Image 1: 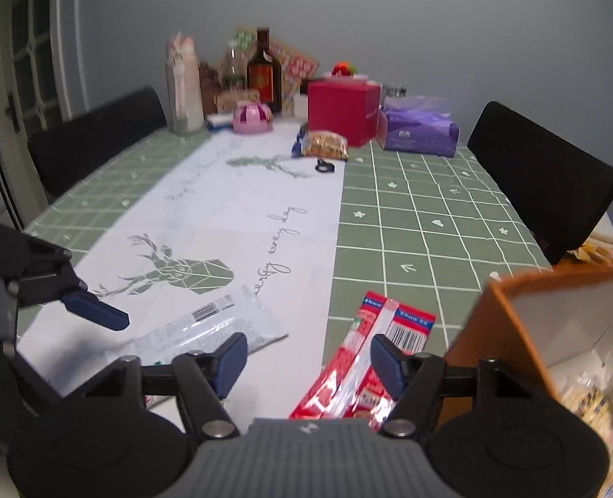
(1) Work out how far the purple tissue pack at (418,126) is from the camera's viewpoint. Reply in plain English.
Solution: 20.7 inches from the camera.
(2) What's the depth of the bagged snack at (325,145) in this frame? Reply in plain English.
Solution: Estimated at 19.8 inches.
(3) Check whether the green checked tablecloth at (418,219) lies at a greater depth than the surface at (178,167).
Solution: no
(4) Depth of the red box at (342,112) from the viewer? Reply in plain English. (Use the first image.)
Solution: 21.4 inches or so.
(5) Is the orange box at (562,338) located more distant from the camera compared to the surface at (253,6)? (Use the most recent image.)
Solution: no
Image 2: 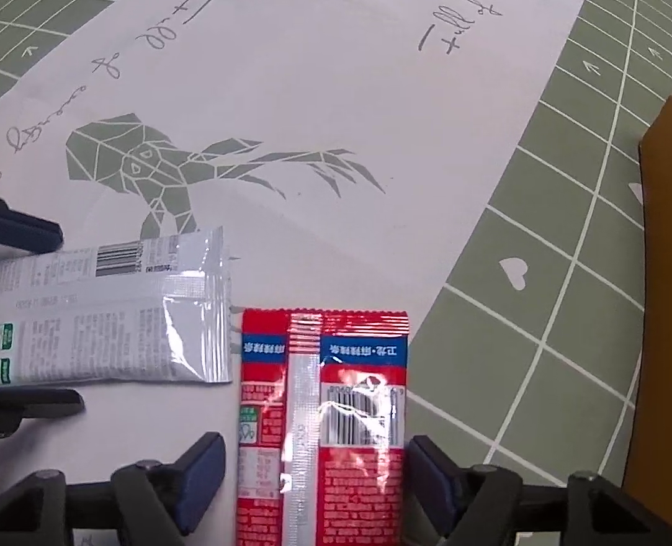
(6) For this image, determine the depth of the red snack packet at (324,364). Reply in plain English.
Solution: It's roughly 5.9 inches from the lens.
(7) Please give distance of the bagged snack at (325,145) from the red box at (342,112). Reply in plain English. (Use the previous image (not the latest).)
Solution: Around 3.9 inches.
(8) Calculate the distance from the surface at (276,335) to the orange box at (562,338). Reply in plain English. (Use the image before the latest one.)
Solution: That's roughly 8.5 inches.
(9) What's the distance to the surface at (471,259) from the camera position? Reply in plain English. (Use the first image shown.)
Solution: It's roughly 11.9 inches from the lens.
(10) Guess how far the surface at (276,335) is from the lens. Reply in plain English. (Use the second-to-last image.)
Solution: 9.0 inches, roughly.
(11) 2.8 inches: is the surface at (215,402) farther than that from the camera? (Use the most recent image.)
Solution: yes
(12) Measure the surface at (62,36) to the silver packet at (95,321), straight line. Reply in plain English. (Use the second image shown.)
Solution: Close to 9.3 inches.
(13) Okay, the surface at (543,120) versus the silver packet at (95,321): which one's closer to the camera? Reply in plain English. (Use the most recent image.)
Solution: The closer one is the silver packet at (95,321).
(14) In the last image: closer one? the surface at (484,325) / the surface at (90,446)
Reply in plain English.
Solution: The surface at (90,446), by the look of it.
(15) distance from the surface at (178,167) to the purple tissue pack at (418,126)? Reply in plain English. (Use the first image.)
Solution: Straight line: 17.6 inches.
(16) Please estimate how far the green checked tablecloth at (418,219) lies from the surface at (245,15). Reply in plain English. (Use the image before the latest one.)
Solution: My estimate is 30.1 inches.
